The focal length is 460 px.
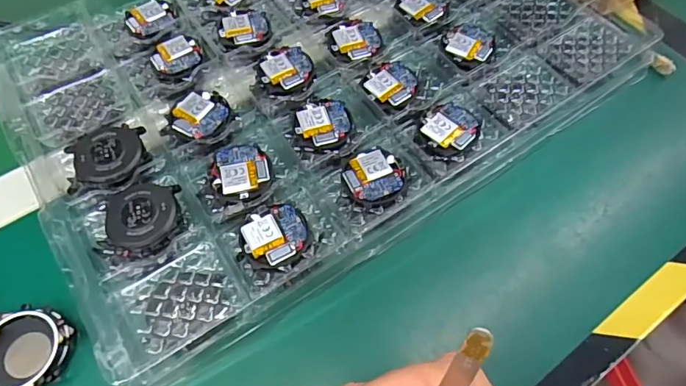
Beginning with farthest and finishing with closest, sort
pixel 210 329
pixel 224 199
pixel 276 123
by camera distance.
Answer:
pixel 276 123
pixel 224 199
pixel 210 329

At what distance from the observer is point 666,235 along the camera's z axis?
1.018 ft

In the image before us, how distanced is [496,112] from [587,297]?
139 millimetres

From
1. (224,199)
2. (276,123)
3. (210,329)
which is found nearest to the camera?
(210,329)

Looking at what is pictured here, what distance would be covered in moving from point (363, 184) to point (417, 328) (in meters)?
0.099

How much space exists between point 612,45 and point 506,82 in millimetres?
93

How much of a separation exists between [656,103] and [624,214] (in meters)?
0.114

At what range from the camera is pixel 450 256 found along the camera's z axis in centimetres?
30.9

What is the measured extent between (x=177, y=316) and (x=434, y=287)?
16.0 cm

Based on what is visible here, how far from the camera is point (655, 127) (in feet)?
1.173

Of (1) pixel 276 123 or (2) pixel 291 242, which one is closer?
(2) pixel 291 242

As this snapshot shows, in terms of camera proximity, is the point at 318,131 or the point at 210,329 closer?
the point at 210,329

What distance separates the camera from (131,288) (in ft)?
0.910

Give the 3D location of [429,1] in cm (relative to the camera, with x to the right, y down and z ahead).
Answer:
(7.3, -16.0, 38.6)

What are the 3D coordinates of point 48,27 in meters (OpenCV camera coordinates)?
(-0.240, -0.135, 0.378)

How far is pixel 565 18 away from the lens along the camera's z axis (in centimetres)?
38.0

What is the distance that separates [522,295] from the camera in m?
0.295

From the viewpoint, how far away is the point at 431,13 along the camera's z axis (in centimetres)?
38.2

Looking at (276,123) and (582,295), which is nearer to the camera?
(582,295)

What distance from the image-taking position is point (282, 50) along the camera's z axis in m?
0.362

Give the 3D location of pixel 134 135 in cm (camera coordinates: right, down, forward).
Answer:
(-14.3, -3.9, 31.7)

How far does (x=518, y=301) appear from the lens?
294 mm

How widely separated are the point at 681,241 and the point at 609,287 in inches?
2.61
